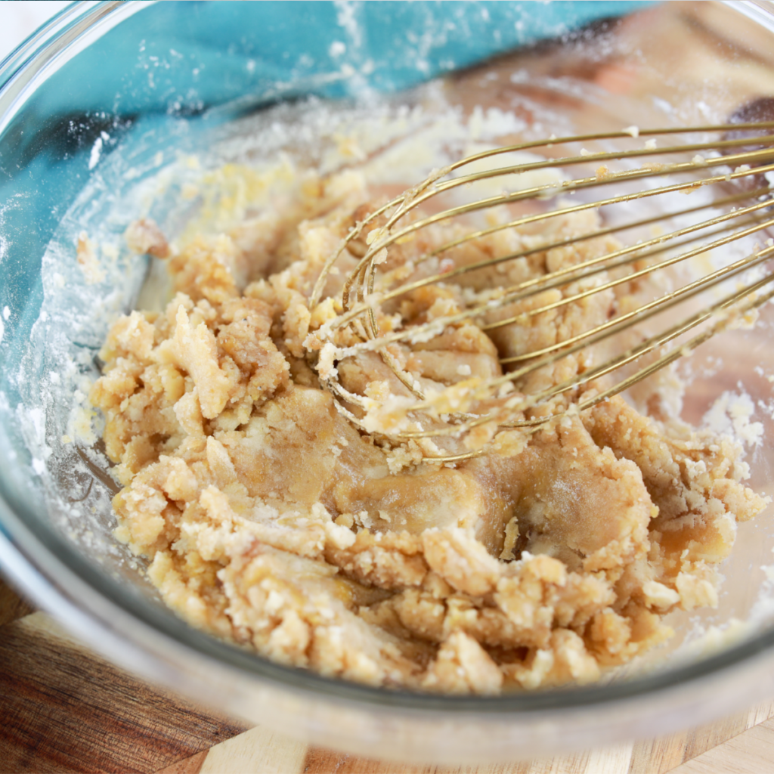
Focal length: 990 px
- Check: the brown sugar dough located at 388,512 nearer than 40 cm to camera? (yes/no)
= Yes
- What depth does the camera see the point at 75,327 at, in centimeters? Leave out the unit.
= 23.0
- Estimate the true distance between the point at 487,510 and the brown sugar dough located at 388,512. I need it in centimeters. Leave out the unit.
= 2.0
